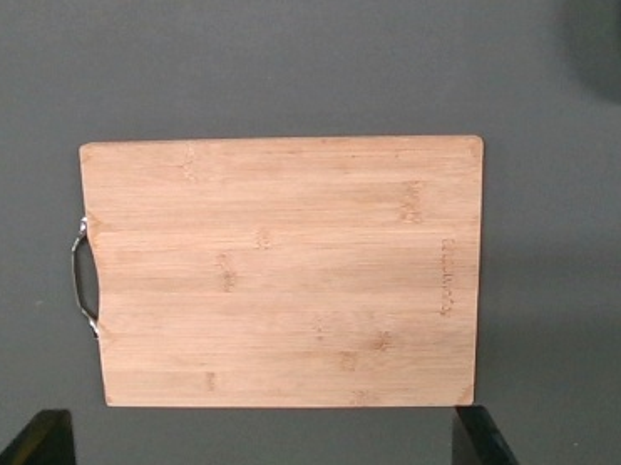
please estimate depth for the surface at (210, 66)
Report lengths in millimeters.
=> about 524 mm
how far away is the surface at (395, 49) from the camera in this shot
Report lengths in millimeters.
=> about 517 mm
What's the distance to the surface at (133, 370) from the camera position, in millimeters?
=> about 586 mm
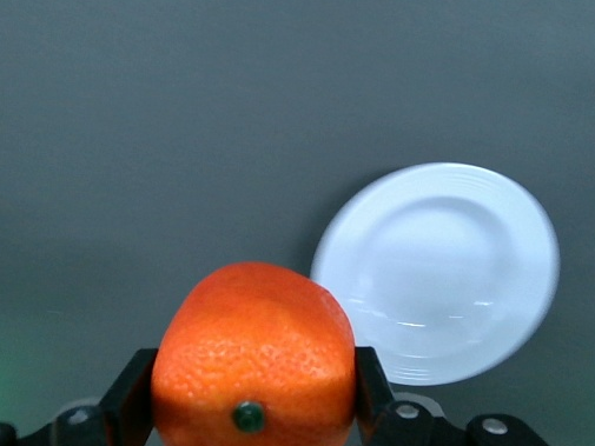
please estimate depth for the surface at (189, 125)
Report lengths in millimeters.
=> about 389 mm
how far away is the surface at (157, 180) from the camera in this shot
Report lengths in millimeters.
=> about 402 mm
What's the distance to the surface at (8, 13) from the camera position, in millimeters?
=> about 353 mm
